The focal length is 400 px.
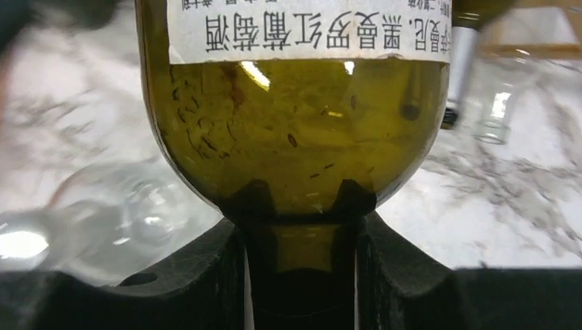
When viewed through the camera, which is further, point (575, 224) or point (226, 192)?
point (575, 224)

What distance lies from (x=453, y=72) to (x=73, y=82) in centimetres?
38.6

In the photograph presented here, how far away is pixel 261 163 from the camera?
88 millimetres

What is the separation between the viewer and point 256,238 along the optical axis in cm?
10.5

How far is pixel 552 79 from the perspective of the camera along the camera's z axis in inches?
16.77

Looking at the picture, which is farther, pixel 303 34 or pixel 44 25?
pixel 44 25

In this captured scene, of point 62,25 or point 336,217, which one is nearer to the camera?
point 336,217

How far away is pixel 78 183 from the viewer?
44.0 cm

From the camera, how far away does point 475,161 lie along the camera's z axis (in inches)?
16.76

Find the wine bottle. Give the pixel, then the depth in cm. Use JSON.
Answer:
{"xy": [299, 110], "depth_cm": 8.1}

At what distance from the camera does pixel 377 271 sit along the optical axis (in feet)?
0.254

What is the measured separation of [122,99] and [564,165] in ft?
1.600

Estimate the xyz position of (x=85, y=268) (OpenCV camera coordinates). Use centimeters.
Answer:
(-21.2, 10.6, 43.8)

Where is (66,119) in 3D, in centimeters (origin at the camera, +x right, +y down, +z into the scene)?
(-23.7, -4.9, 44.2)

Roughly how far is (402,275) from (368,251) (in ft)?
0.059

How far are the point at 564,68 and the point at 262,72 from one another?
1.567 ft

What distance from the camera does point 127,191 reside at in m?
0.437

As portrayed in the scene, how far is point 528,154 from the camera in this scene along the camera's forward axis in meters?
0.424
